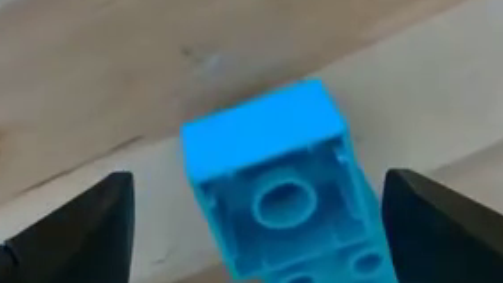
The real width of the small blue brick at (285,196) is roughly 1.2 inches.
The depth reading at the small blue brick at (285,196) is 4.7 inches.
